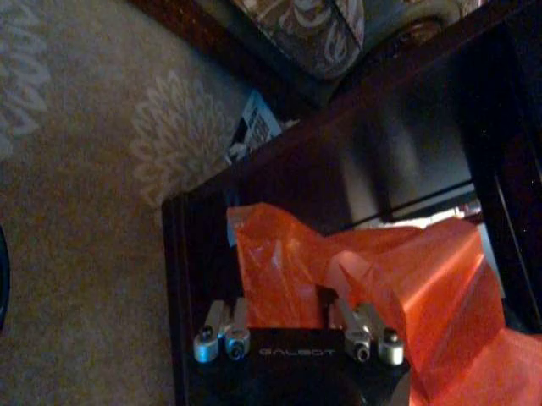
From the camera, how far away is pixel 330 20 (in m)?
0.719

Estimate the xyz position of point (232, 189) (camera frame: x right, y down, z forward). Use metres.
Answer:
(-0.086, -0.024, 0.568)

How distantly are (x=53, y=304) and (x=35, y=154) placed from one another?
0.651ft

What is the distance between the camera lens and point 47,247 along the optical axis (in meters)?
0.455

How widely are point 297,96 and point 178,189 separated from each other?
569 millimetres

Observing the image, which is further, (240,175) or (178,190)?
(178,190)

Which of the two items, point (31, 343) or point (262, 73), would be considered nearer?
point (31, 343)

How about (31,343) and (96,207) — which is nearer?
(31,343)

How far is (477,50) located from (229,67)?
666mm

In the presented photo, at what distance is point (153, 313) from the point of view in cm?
56.8

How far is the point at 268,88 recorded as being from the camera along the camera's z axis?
977mm

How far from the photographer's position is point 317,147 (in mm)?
448

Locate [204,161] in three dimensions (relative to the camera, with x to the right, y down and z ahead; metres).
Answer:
(-0.201, -0.093, 0.793)

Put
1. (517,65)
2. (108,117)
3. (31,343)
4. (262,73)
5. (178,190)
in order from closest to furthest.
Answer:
(517,65) → (31,343) → (108,117) → (178,190) → (262,73)

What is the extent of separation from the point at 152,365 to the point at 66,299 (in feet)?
0.592

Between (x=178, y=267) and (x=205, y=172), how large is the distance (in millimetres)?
262

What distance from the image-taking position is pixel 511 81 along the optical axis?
1.093 ft

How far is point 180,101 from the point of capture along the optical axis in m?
0.770

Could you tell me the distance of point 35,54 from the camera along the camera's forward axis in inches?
20.18

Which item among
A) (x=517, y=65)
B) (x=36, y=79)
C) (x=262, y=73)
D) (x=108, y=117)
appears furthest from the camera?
(x=262, y=73)

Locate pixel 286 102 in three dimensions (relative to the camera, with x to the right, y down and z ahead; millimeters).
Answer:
(49, -298, 1079)

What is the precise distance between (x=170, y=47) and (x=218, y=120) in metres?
0.205

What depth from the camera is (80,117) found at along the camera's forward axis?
548 mm
